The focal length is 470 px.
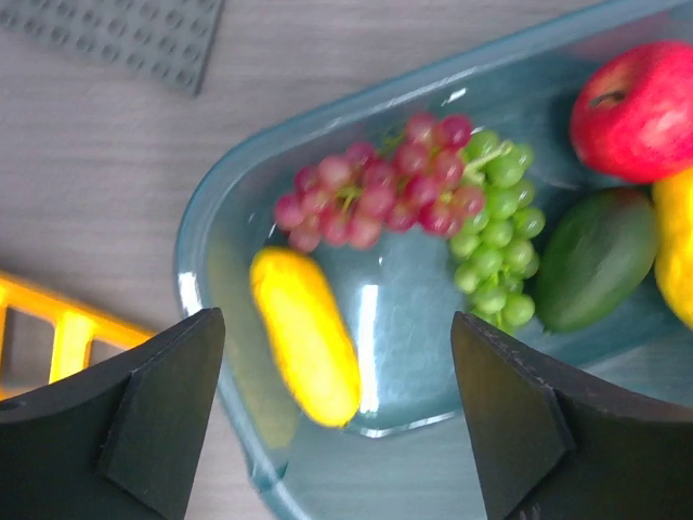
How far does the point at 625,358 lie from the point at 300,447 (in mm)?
240

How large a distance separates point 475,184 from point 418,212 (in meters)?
0.041

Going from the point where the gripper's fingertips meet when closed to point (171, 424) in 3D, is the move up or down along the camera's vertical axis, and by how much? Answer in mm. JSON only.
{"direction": "down", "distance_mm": 18}

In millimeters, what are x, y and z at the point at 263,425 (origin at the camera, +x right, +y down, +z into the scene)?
(-46, 92, 260)

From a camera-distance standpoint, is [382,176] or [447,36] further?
[447,36]

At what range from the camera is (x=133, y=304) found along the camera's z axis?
1.049 ft

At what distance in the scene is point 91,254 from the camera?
12.36 inches

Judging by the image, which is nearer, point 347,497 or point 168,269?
point 168,269

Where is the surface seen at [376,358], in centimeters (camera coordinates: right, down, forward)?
(2.1, 6.9, 33.1)

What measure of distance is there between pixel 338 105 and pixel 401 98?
1.21 inches

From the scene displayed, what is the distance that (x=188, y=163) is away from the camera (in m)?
0.309

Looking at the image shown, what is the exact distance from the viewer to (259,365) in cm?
27.7

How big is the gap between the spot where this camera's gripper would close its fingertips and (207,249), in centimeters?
11.4

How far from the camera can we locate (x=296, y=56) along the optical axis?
0.996ft

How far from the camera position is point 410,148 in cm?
25.0

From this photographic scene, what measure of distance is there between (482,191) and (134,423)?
22.8 cm

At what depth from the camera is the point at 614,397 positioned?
79mm

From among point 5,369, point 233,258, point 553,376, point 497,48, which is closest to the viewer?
point 553,376

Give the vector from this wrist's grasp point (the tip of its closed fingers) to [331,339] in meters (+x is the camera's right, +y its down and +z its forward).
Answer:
(-0.005, 0.030, 0.136)

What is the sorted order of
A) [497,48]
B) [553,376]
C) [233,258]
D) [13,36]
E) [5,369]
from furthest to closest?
[5,369], [13,36], [233,258], [497,48], [553,376]

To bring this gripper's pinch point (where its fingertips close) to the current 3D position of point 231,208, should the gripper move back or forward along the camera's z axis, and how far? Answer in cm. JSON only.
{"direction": "forward", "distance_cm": 9.2}

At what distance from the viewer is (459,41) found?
12.05 inches

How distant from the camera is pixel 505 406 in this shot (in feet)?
0.332

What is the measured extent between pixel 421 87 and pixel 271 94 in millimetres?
119

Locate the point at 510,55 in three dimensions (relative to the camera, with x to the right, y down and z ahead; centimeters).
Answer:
(8.0, -10.0, 22.8)

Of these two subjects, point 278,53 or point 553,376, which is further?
point 278,53

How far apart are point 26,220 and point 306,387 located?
0.716 feet
